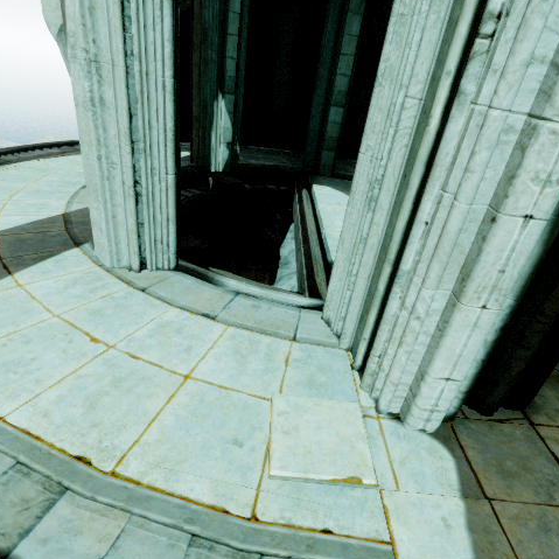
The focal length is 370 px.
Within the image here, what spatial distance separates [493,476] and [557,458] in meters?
0.71

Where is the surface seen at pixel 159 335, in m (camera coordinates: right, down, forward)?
(-1.26, 0.60, 3.83)

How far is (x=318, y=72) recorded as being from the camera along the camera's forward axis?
1120 cm

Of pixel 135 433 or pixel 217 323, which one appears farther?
pixel 217 323

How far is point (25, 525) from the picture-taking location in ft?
6.78

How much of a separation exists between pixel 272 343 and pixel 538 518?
258 centimetres

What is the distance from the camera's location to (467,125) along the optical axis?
7.83 feet

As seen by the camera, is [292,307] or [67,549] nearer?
[67,549]

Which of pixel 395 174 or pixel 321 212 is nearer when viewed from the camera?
pixel 395 174

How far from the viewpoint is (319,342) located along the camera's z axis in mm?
4098

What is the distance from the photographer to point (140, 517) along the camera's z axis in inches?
86.5

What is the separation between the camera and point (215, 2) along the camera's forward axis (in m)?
9.17

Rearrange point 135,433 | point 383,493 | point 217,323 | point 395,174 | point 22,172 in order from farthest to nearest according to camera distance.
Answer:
point 22,172 → point 217,323 → point 395,174 → point 135,433 → point 383,493

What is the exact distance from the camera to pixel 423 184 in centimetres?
293

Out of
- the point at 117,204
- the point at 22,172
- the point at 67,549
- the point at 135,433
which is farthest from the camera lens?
the point at 22,172

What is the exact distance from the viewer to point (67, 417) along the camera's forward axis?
2.79 meters

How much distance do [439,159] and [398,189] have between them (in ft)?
2.20

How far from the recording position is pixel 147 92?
4138 mm

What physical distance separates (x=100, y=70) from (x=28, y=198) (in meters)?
4.01

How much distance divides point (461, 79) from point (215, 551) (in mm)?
3199

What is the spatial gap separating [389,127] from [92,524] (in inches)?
143

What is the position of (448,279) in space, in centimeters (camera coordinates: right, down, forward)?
(120, 1, 268)

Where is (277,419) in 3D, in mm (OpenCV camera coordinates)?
(-21, 1149, 2954)
